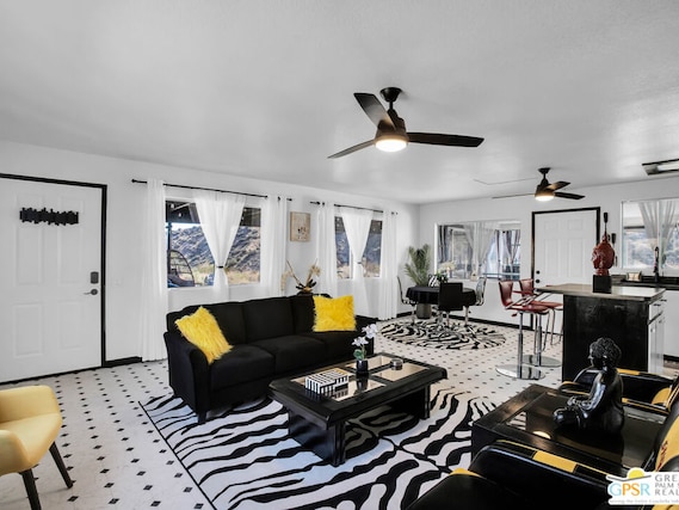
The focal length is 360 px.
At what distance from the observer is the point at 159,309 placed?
4626 mm

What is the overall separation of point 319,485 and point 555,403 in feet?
4.79

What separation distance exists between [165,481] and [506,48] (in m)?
3.20

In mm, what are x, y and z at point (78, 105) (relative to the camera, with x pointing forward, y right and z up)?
(2784, -2021, 1153)

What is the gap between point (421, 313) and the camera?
7.35 metres

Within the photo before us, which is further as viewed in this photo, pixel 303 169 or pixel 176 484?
pixel 303 169

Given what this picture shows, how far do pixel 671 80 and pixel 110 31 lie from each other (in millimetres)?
3268

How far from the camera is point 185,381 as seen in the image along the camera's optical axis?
3.09 metres

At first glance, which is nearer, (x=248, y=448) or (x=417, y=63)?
(x=417, y=63)

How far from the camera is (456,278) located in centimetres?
797

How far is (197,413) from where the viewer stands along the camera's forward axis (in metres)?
2.99

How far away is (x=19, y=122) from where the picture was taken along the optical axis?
3157 millimetres

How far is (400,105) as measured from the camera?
2.74 m

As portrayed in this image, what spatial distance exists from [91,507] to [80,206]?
10.9ft

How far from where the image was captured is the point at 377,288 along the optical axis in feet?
24.5

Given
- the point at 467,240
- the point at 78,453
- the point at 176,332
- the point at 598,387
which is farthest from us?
the point at 467,240

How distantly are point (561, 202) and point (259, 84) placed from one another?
19.3 ft

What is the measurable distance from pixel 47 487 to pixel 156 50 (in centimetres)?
265

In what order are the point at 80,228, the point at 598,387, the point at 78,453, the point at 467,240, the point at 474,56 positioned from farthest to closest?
the point at 467,240 > the point at 80,228 > the point at 78,453 > the point at 474,56 > the point at 598,387

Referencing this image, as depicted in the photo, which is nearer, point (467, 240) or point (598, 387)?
point (598, 387)

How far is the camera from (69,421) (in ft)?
9.75

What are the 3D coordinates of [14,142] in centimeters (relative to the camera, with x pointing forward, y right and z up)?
(377, -341, 118)

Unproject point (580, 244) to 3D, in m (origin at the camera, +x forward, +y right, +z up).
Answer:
(6.14, 4.02, 0.18)
